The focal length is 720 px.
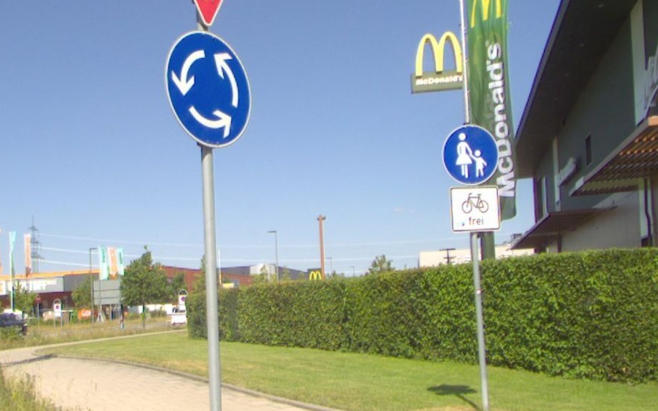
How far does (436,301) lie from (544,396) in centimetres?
392

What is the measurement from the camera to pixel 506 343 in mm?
11630

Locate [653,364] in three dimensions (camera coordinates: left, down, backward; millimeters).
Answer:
(-4059, 1985, -9934)

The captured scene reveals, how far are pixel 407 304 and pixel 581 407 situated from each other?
5.57 m

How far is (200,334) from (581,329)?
15.4 meters

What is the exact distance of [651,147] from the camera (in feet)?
55.8

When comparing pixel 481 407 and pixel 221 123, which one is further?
pixel 481 407

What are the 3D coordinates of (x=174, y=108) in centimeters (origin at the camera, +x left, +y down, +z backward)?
(78, -47, -364)

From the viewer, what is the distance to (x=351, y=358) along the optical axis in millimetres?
14137

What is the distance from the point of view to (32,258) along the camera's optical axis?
71.4 m

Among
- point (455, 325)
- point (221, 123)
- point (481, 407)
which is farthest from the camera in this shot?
point (455, 325)

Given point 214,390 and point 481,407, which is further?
point 214,390

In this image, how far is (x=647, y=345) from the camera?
393 inches

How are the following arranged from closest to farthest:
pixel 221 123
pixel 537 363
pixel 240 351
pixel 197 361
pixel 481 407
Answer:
1. pixel 221 123
2. pixel 481 407
3. pixel 537 363
4. pixel 197 361
5. pixel 240 351

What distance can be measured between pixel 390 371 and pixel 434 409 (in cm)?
396

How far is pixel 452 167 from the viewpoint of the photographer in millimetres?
7768

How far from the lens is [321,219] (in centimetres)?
4110

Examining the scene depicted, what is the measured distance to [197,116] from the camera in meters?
3.72

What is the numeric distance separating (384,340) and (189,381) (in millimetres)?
4579

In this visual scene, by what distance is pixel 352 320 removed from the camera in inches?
615

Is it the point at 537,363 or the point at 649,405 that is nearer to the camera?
the point at 649,405

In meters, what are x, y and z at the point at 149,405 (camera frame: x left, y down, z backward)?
(2.33, 2.50, -9.03)

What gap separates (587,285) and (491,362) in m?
2.27
